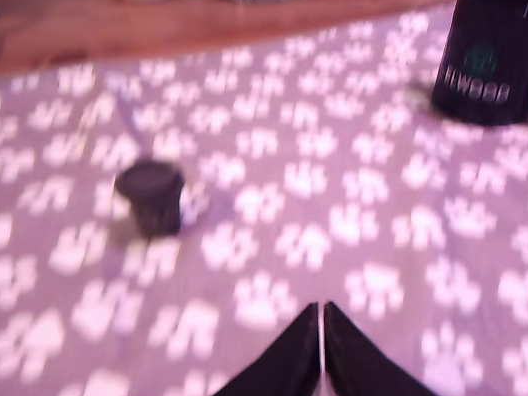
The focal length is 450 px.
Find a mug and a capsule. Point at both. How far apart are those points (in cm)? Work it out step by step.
Mug: at (507, 49), depth ≈ 32.3 cm
Capsule: at (153, 196), depth ≈ 23.2 cm
Gap in the image plane ≈ 24.6 cm
Depth gap = 32.3 − 23.2 = 9.1 cm
Distance = √(gap in the image plane² + depth gap²) = √(24.6² + 9.1²) = 26.2 cm
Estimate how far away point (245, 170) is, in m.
0.31
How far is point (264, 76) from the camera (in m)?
0.41
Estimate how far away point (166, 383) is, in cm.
20.2
